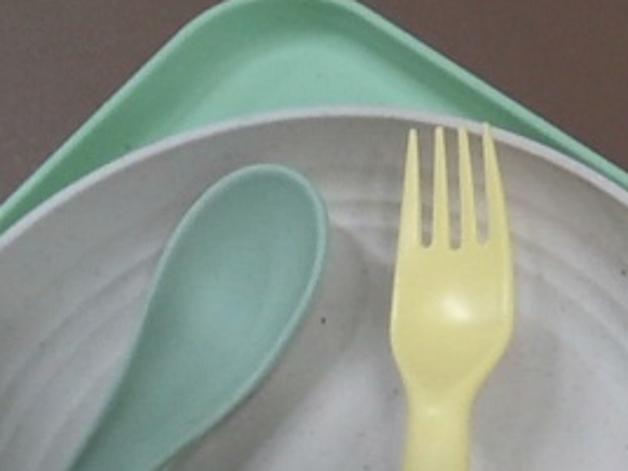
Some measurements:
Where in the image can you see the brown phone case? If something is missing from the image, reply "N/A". N/A
Are the camera and pixel [235, 127] separated by more than 29cm? no
Which one is farther, camera-wise: pixel [19, 439] or pixel [130, 43]? pixel [130, 43]
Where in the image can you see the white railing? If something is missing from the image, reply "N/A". N/A
